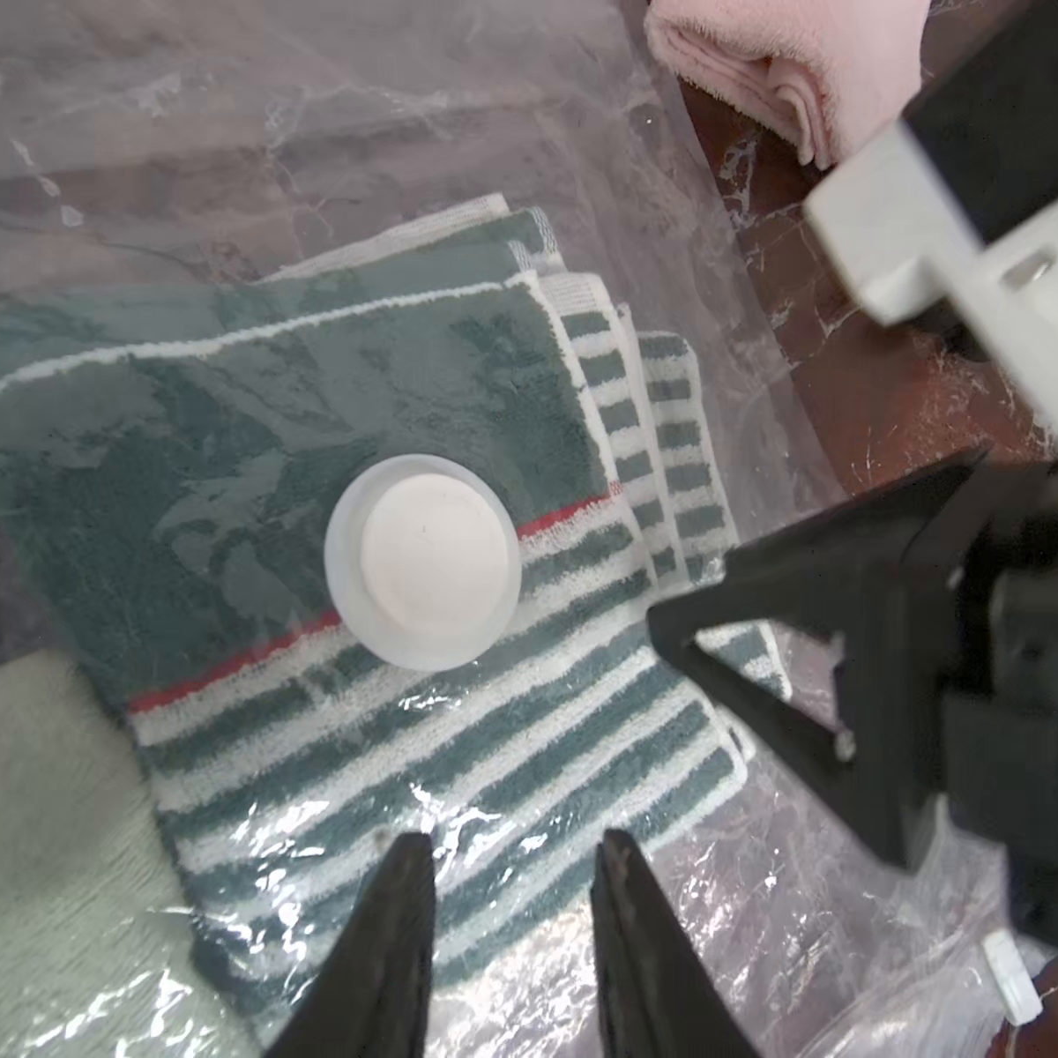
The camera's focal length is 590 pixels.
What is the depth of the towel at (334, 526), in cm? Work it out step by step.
Real size ~ 18.1 cm
Opposite edges: (258, 285), (475, 971)
Size in the image = sqrt((475 - 258)**2 + (971 - 285)**2) = 720 px
Distance from the camera = focal length * real size / size in the image = 590 * 18.1 / 720 = 14.8 cm
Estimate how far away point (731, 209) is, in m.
0.27
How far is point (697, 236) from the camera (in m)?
0.26
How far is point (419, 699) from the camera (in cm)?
15.4
